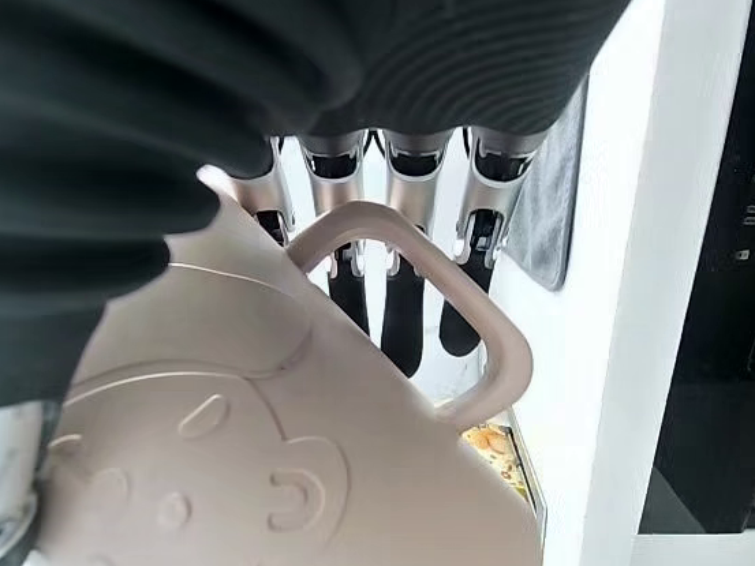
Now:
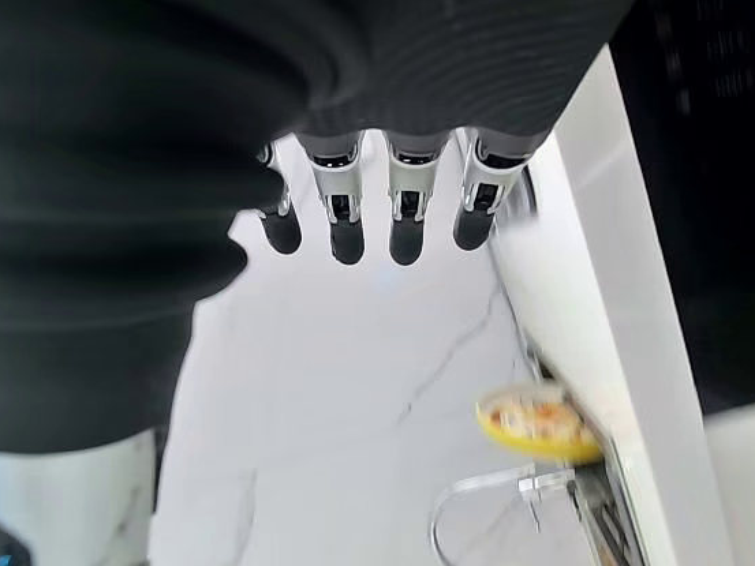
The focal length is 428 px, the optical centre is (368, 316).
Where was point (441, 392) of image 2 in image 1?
hidden
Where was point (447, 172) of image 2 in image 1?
[455, 163]
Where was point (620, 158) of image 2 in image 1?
[650, 278]
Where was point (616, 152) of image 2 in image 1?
[649, 271]
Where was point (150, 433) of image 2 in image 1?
on the gripper
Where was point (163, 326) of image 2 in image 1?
on the gripper
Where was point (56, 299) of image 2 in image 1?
on the gripper
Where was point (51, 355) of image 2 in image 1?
on the gripper
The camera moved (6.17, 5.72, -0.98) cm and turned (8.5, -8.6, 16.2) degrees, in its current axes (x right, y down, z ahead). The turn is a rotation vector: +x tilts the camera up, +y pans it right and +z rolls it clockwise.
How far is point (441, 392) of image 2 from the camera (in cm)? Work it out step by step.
Same point in image 1: hidden, so can't triangulate
Depth: about 94.4 cm
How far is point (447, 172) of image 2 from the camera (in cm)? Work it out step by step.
Same point in image 1: (455, 163)
Lens distortion: small
With the camera's turn undone = (455, 163) rotated by (-8.5, 8.6, -16.2) degrees = (480, 200)
Parallax in x = 480 - 447 = 33 px
Pixels from centre = 480 - 368 = 112 px
Depth = (focal length * move right - pixels from centre * move ahead) / parallax = (428 * 6.17 - 112 * (-0.98)) / 33 = (2640.76 - (-109.76)) / 33 = 2750.52 / 33 = 83.3 cm
